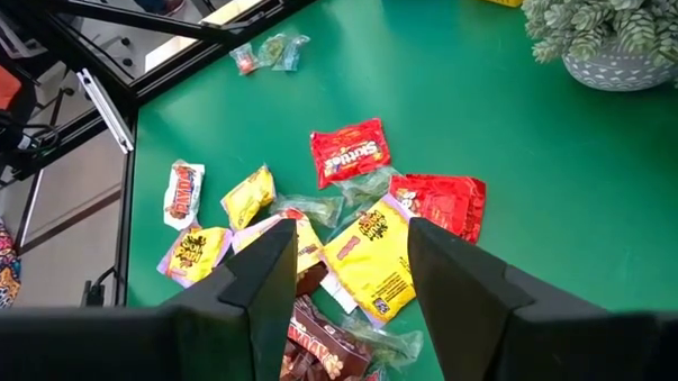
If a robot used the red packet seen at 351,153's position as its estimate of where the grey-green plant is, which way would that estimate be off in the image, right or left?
left

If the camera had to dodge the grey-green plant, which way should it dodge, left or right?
left

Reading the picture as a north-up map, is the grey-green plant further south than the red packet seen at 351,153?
no

